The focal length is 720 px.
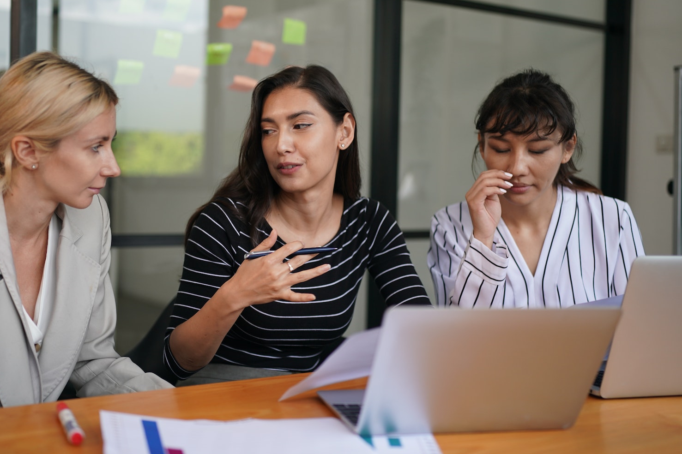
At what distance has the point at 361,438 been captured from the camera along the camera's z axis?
100cm

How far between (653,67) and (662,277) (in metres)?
3.21

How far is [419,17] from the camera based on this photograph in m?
3.44

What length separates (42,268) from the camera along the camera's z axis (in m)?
1.49

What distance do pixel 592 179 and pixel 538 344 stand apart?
3415 millimetres

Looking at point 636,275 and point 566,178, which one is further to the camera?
point 566,178

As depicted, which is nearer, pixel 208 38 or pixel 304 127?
pixel 304 127

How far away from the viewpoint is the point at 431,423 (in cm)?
103

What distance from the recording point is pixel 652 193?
13.2 ft

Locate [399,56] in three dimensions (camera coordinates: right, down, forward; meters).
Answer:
(0.27, -0.79, 3.31)

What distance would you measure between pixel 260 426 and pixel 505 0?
127 inches

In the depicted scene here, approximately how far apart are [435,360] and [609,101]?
3617 mm

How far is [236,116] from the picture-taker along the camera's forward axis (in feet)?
9.73

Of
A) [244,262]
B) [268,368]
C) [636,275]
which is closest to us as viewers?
[636,275]

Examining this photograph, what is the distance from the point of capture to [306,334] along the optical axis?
1.73 meters

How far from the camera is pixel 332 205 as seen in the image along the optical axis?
1.92 metres

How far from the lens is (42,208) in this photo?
1.45m

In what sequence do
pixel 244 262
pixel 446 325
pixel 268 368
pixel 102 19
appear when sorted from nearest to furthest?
1. pixel 446 325
2. pixel 244 262
3. pixel 268 368
4. pixel 102 19

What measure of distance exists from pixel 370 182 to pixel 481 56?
3.07 ft

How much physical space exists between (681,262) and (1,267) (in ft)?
3.91

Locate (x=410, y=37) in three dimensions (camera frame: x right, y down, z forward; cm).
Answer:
(33, -90, 343)

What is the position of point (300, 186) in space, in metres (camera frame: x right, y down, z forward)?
(-0.10, -0.10, 1.74)

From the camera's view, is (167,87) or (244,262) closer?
(244,262)
